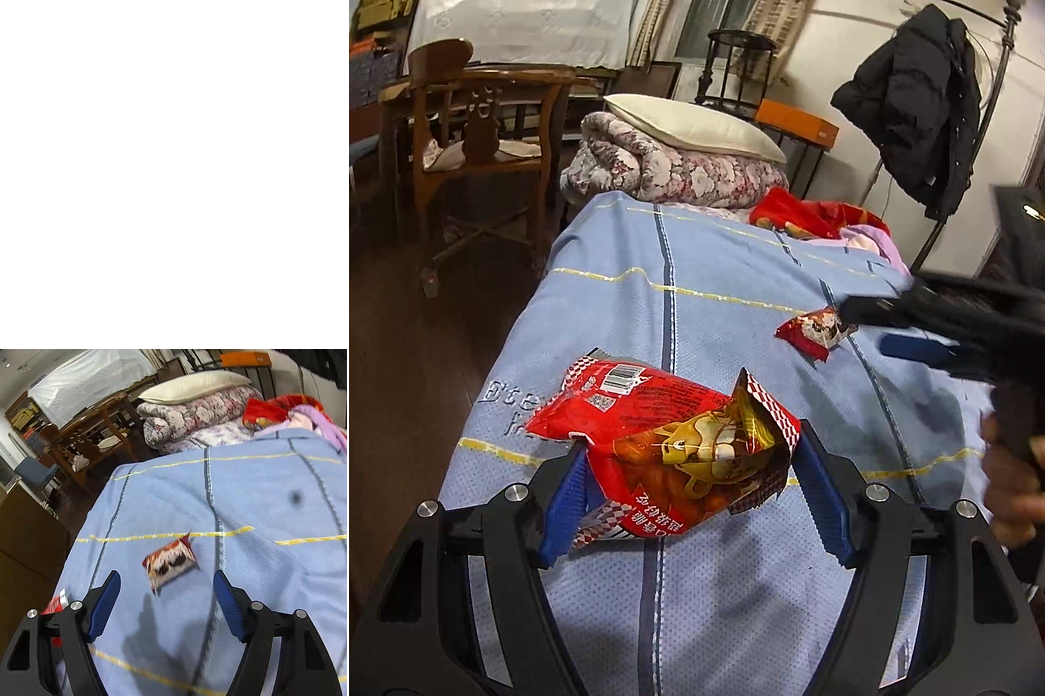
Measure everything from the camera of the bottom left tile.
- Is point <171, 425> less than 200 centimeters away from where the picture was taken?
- Yep
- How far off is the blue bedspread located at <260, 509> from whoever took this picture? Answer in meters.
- I'd estimate 0.170 meters.
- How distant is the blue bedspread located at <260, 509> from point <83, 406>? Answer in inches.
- Roughly 120.2 inches.
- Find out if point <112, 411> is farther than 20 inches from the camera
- Yep
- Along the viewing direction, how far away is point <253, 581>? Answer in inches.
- Point <253, 581> sits about 5.1 inches away.
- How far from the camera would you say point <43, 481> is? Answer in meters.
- Depth: 1.599 meters.
